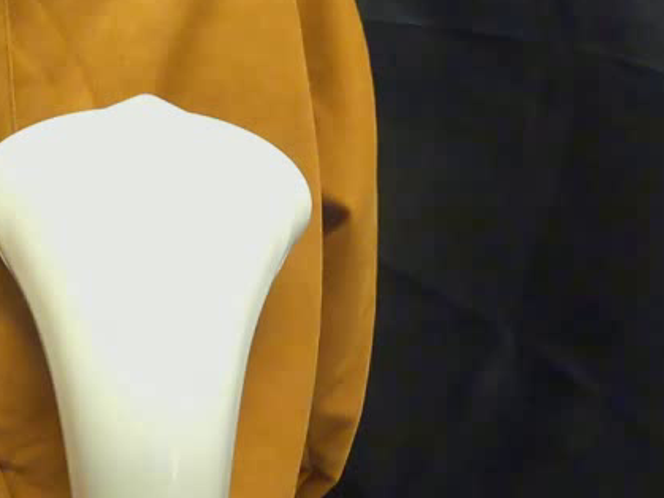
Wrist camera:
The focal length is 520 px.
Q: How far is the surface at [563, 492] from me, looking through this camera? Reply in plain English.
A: Around 51.6 centimeters.
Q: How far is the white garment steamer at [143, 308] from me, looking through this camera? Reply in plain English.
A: Around 11.2 centimeters.
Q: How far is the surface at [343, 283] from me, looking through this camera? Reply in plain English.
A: Around 26.4 centimeters.
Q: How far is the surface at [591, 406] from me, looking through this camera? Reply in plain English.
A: Around 51.2 centimeters.
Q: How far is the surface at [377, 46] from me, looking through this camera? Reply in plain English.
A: Around 67.5 centimeters.
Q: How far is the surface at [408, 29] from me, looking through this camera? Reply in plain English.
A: Around 64.5 centimeters.
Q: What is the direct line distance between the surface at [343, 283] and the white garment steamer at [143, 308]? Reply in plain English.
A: About 15.9 centimeters, straight-line.
